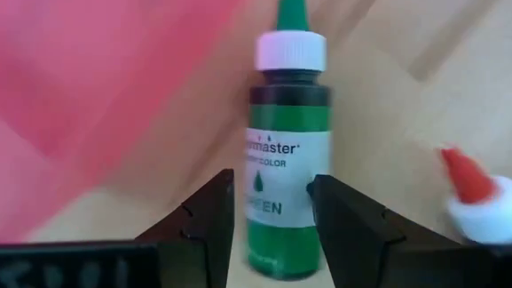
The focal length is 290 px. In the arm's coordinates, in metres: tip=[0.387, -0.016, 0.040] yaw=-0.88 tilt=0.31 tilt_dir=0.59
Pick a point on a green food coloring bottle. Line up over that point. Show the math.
Green food coloring bottle: pixel (286, 163)
Going straight down, the gripper lands at: (277, 183)
Gap right in the picture ≈ 0.003 m
Gap up in the picture ≈ 0.008 m
Picture right, in the arm's axes = (cos(yaw), sin(yaw)) = (cos(-0.88), sin(-0.88)) = (0.637, -0.771)
Picture up, in the arm's axes = (-sin(yaw), cos(yaw)) = (0.771, 0.637)
Move = gap right × picture right + gap up × picture up = 0.003 × (0.637, -0.771) + 0.008 × (0.771, 0.637) = (0.008, 0.003) m
Target = tip + move = (0.387, -0.016) + (0.008, 0.003) = (0.395, -0.013) m
Length of the move = √(0.008² + 0.003²) = 0.009 m
Lined up before moving (within 0.02 m)? 0.009 < 0.02, so yes
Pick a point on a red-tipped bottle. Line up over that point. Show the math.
Red-tipped bottle: pixel (481, 204)
Going straight down, the gripper lands at: (277, 183)
Gap right in the picture ≈ 0.083 m
Gap up in the picture ≈ -0.011 m
Picture right, in the arm's axes = (cos(yaw), sin(yaw)) = (cos(-0.88), sin(-0.88)) = (0.637, -0.771)
Picture up, in the arm's axes = (-sin(yaw), cos(yaw)) = (0.771, 0.637)
Move = gap right × picture right + gap up × picture up = 0.083 × (0.637, -0.771) + (-0.011) × (0.771, 0.637) = (0.044, -0.071) m
Target = tip + move = (0.387, -0.016) + (0.044, -0.071) = (0.431, -0.087) m
Length of the move = √(0.044² + (-0.071)²) = 0.084 m
Lined up before moving (within 0.02 m)? 0.084 ≥ 0.02, so no
